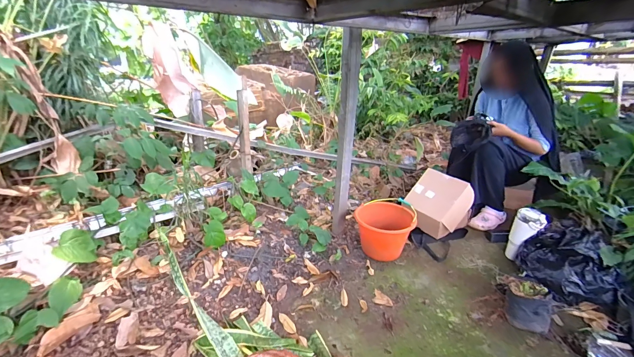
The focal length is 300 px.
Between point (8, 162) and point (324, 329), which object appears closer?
point (324, 329)

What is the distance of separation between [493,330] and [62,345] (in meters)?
1.343

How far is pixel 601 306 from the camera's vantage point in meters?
1.035

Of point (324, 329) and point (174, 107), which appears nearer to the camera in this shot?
point (324, 329)

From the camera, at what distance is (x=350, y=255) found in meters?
1.382

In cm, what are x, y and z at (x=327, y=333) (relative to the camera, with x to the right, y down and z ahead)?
(3.7, 52.0, 100.9)

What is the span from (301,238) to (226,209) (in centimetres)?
44.8

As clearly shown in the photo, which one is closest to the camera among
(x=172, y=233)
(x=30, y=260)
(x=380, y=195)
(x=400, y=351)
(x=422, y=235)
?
(x=400, y=351)

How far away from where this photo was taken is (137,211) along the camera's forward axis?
1359mm

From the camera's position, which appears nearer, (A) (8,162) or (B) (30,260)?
(B) (30,260)

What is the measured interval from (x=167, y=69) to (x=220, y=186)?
2.475 feet

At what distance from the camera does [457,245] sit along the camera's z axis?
4.611 ft

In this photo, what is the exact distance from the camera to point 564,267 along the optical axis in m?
1.095

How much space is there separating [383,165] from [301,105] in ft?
2.747

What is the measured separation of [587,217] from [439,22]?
103.5 centimetres

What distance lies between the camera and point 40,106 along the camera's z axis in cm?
121.9

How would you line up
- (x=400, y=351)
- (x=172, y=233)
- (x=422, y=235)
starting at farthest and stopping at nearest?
(x=422, y=235), (x=172, y=233), (x=400, y=351)

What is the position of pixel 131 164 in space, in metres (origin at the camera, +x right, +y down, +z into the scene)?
(-0.954, -0.071, 1.550)

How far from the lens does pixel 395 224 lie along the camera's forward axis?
1.369 m

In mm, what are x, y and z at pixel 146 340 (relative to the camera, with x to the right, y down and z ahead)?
(-547, 521, 969)

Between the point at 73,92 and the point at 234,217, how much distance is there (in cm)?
98.6

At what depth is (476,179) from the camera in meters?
1.521

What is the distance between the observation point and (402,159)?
7.096ft
